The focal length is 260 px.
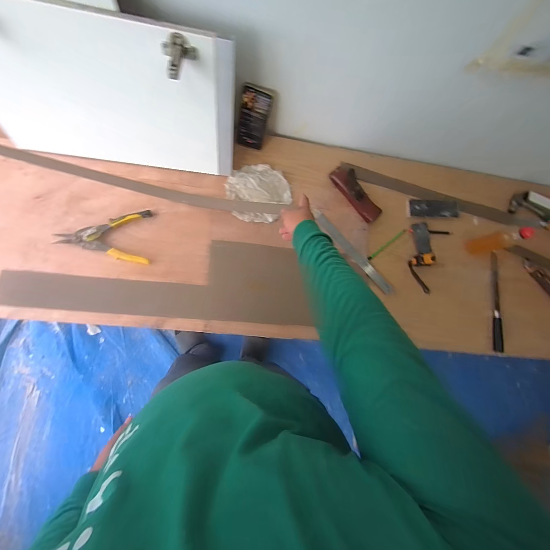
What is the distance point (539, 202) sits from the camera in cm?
88.8

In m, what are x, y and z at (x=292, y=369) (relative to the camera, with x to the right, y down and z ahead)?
(0.077, 0.423, 1.183)

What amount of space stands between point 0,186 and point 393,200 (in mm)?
1090

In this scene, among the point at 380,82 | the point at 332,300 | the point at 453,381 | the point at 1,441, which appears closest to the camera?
the point at 332,300

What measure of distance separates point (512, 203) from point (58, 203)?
4.616 ft

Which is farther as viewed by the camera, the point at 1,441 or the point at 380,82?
the point at 1,441

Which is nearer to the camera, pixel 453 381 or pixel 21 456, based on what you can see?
pixel 21 456

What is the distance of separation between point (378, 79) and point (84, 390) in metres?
1.649

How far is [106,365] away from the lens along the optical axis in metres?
1.215

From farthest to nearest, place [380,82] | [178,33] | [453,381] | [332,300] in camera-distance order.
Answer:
[453,381], [380,82], [178,33], [332,300]

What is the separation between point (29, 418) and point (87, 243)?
105.2 cm

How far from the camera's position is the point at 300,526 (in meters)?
0.157

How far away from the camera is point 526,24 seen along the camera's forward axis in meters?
0.472

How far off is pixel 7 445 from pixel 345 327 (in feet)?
5.309

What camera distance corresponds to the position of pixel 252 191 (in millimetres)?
755

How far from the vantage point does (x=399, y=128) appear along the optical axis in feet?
2.571

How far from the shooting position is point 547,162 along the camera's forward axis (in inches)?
28.75

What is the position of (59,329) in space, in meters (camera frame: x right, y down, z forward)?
(-0.985, 0.251, 1.207)

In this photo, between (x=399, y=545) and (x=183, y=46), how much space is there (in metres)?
0.705

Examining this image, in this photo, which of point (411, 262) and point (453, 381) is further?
point (453, 381)

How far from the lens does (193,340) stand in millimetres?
1273

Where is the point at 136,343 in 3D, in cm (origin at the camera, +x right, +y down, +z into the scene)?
(-65.3, 32.4, 124.5)

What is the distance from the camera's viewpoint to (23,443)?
1.149m
